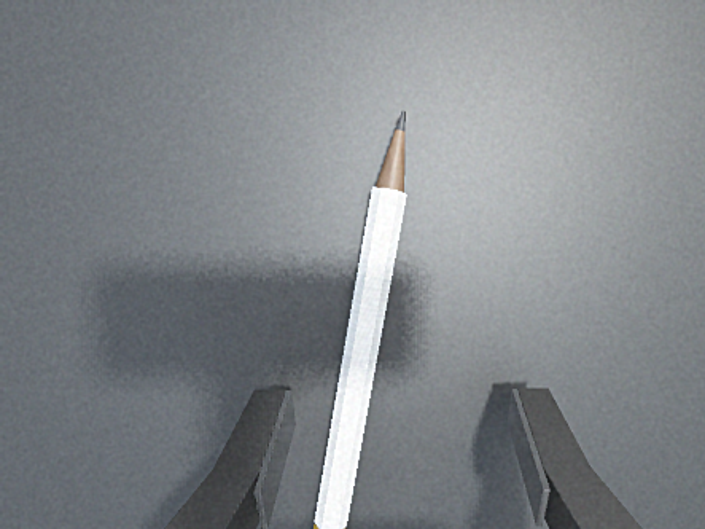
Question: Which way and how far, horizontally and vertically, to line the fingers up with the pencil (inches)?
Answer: left by 0.4 in, up by 0.5 in

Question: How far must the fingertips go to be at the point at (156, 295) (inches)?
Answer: 2.8 in

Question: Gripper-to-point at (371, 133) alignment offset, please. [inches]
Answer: left by 0.3 in, up by 2.5 in

